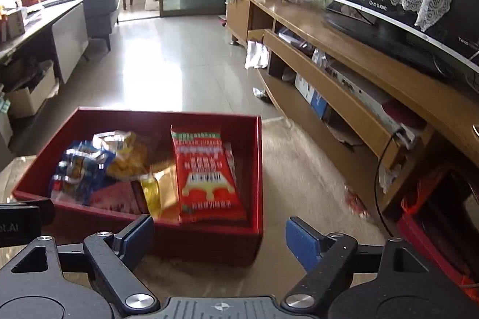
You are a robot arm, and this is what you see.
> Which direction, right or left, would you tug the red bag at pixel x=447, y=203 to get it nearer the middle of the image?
left
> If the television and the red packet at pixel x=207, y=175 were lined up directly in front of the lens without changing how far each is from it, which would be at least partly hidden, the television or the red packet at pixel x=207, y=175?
the television
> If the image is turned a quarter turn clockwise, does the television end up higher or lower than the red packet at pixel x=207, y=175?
lower
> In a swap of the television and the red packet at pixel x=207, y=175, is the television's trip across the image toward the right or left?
left
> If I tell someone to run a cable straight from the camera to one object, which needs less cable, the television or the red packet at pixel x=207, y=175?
the red packet
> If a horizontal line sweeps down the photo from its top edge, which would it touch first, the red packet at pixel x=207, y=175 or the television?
the television
